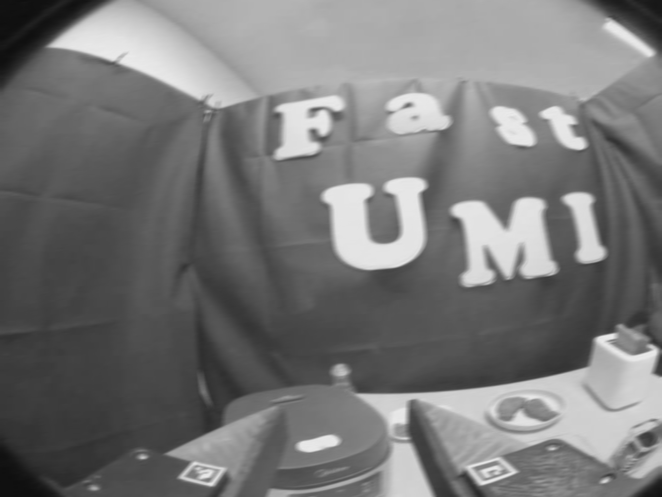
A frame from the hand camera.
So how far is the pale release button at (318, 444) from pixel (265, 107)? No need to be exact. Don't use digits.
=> One thousand four hundred thirty-four millimetres
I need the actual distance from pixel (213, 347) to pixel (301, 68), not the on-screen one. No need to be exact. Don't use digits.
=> Two thousand eight hundred eighty-five millimetres
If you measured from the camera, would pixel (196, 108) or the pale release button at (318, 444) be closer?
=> The pale release button at (318, 444)
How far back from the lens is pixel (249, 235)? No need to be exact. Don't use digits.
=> One thousand four millimetres
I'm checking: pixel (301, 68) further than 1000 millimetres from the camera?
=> Yes
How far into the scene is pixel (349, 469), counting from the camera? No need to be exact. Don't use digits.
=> Two hundred twenty-seven millimetres
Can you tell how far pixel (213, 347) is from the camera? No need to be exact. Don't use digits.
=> Nine hundred forty-nine millimetres
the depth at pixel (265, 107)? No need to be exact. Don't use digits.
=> One thousand one hundred seventy-eight millimetres
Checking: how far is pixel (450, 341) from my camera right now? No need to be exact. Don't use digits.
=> Seven hundred ninety-two millimetres
